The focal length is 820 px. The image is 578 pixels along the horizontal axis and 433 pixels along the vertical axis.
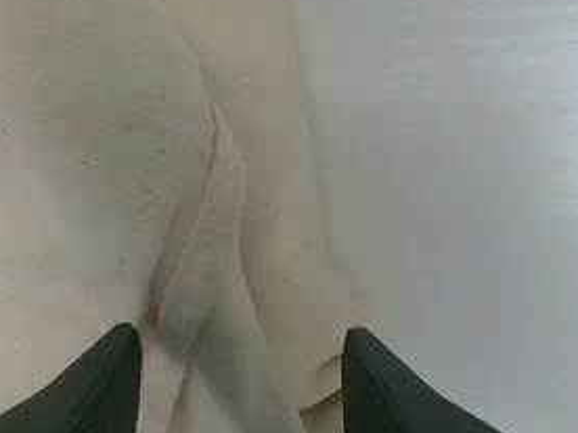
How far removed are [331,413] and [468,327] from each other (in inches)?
1.68

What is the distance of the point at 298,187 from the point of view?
0.688 ft

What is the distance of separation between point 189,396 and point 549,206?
100 mm

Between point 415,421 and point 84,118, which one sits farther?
point 84,118

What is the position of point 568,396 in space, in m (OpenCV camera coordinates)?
(0.073, 0.047, 0.217)

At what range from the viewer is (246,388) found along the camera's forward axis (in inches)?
7.87

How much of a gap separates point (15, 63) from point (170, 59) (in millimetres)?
37

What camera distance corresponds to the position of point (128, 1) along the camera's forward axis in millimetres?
189

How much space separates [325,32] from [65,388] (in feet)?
0.394

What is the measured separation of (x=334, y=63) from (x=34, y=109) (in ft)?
0.242

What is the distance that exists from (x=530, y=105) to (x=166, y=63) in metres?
0.086

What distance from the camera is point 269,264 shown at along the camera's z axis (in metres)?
0.207

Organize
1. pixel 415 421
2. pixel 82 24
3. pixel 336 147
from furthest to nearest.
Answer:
pixel 336 147
pixel 82 24
pixel 415 421

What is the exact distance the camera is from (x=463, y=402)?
22.4cm

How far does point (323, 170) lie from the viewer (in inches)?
8.35

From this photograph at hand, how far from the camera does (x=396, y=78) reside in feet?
0.661

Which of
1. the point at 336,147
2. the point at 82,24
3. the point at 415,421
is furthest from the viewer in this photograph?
the point at 336,147

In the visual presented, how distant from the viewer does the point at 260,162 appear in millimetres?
203

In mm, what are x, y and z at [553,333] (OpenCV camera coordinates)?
(68, 30, 212)

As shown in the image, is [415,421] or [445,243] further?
[445,243]

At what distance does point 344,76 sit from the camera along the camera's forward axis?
0.204m

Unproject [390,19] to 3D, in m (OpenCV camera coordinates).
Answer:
(0.024, -0.047, 0.198)

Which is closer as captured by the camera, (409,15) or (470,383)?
(409,15)
